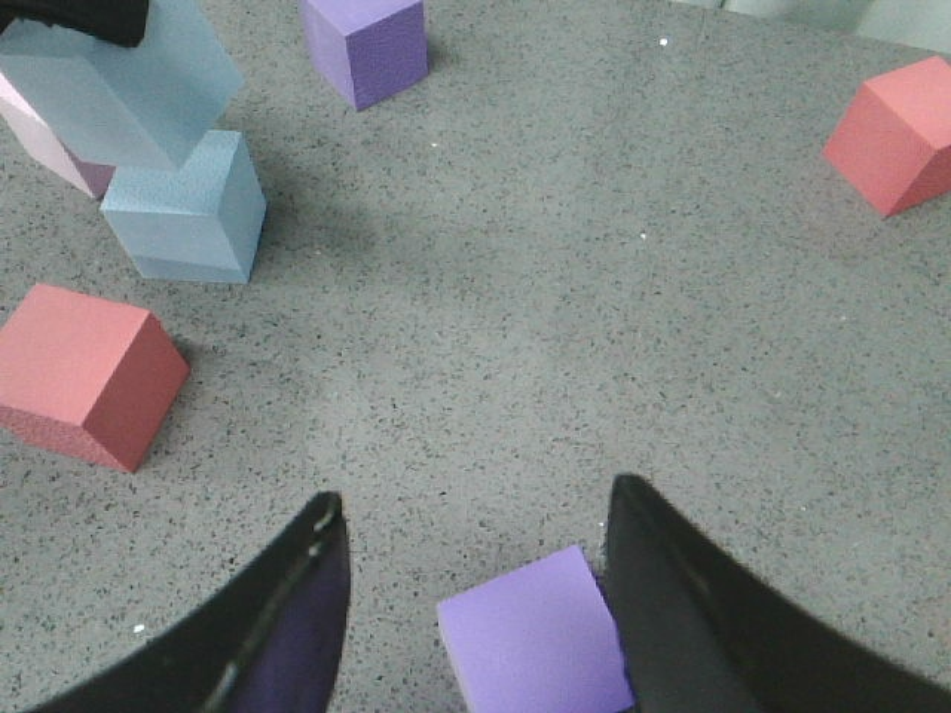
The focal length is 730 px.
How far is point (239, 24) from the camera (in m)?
0.544
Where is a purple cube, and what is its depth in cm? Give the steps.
Location: (364, 43)
Opposite edges: (311, 54), (425, 54)
Size in the image = 425 − 311 = 114 px
Actual size ≈ 7.9 cm
Distance = focal length × actual size ÷ size in the image = 730 × 7.9 ÷ 114 = 50.6 cm
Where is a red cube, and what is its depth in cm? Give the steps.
Location: (94, 372)
Opposite edges: (64, 454), (108, 302)
Size in the image = √((108 − 64)² + (454 − 302)²) = 158 px
Actual size ≈ 7.8 cm
Distance = focal length × actual size ÷ size in the image = 730 × 7.8 ÷ 158 = 36.0 cm
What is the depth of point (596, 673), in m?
0.270
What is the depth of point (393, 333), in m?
0.412
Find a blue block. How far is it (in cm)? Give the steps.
Location: (186, 223)
Opposite edges: (124, 247), (261, 193)
Size in the image = √((261 − 124)² + (247 − 193)²) = 147 px
Actual size ≈ 8.1 cm
Distance = focal length × actual size ÷ size in the image = 730 × 8.1 ÷ 147 = 40.2 cm
